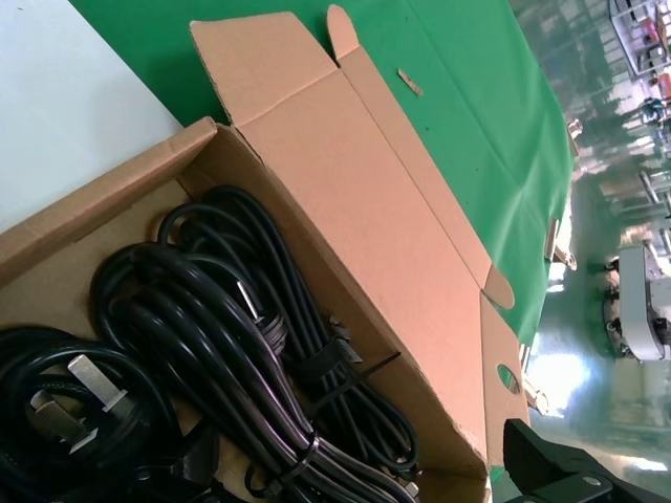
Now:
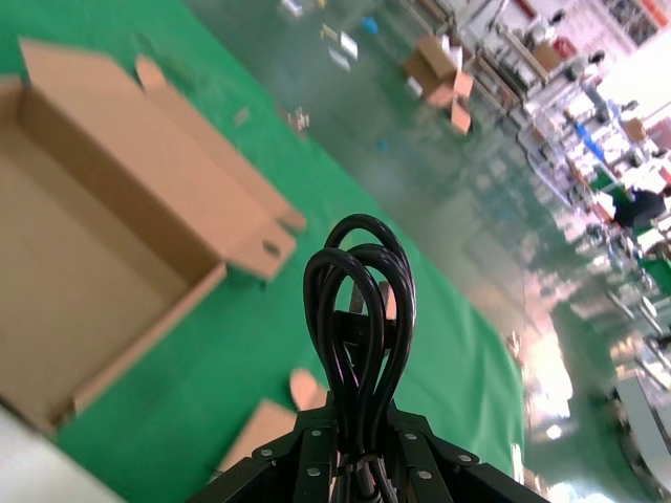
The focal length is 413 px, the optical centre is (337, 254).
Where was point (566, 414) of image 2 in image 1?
[562, 274]
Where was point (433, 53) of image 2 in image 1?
out of view
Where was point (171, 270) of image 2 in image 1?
out of view
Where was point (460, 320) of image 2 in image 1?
[526, 76]
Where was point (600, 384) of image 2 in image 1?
[603, 254]
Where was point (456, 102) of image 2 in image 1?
out of view
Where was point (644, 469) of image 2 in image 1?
[617, 331]
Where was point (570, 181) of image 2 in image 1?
[647, 41]
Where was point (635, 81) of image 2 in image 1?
out of view
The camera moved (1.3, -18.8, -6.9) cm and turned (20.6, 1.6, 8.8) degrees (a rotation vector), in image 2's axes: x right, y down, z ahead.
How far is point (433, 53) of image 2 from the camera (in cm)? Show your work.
Same point in image 1: out of view, so can't triangulate
Estimated depth ≈ 381.1 cm
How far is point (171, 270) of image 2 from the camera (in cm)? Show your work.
Same point in image 1: out of view, so can't triangulate
Estimated depth ≈ 41.2 cm
